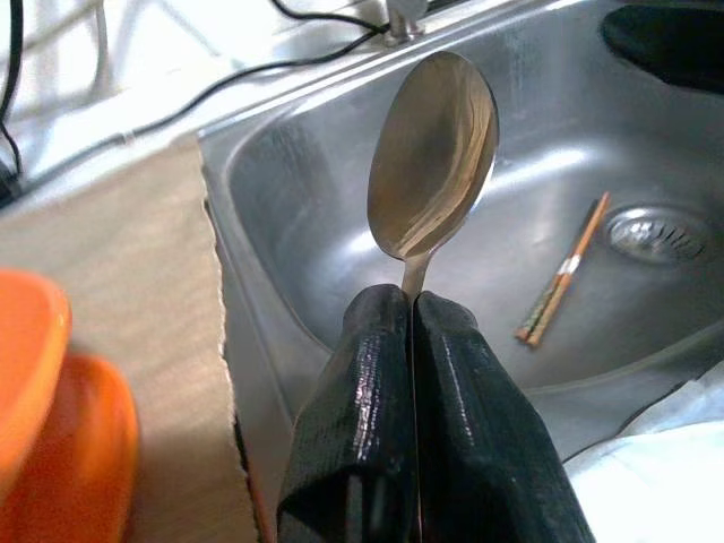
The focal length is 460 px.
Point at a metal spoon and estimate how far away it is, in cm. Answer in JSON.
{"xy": [436, 158], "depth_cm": 12.5}
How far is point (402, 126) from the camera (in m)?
0.142
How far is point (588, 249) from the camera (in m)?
0.454
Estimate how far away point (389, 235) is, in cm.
13.2
